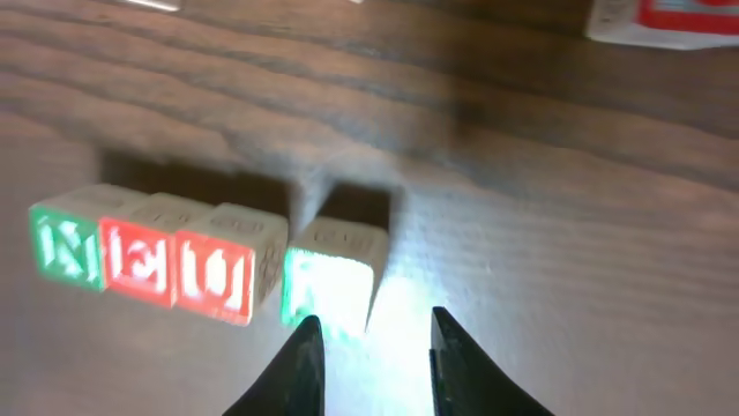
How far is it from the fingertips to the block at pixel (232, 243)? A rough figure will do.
Looks like 2 inches.

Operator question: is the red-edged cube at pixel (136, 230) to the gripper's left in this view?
Yes

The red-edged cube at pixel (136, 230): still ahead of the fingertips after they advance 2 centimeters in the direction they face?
Yes

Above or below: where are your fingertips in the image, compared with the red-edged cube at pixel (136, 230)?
The fingertips appear below the red-edged cube at pixel (136, 230) in the image.

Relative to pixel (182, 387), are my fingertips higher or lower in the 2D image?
In the 2D image, the fingertips appear higher than pixel (182, 387).

